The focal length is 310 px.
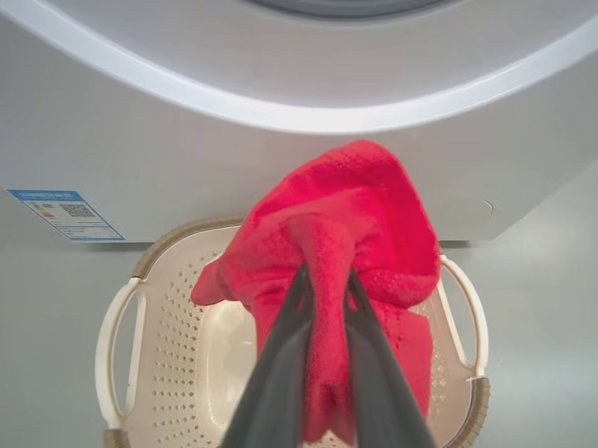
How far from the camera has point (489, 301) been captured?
464mm

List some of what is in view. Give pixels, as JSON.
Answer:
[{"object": "basket", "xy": [117, 336]}, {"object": "blue sticker", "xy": [65, 215]}]

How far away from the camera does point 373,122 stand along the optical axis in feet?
0.762

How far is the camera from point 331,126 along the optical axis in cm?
23.3

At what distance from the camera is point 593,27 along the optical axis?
0.527 feet

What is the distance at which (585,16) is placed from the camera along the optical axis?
0.517 feet

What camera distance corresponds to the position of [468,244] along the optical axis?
0.506 metres

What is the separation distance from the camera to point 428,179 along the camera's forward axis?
0.280m

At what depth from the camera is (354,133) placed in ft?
0.769
